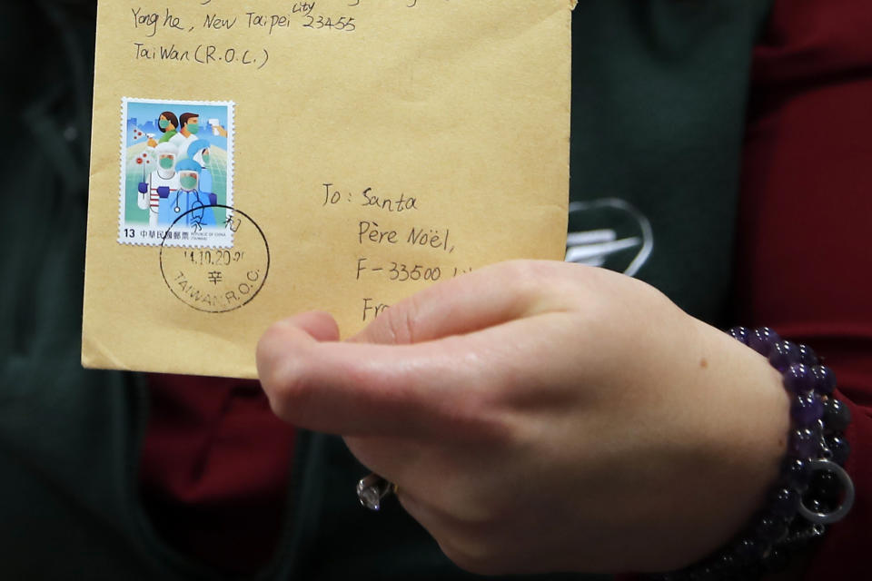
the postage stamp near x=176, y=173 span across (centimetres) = 2.7
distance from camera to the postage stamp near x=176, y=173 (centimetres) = 22.7
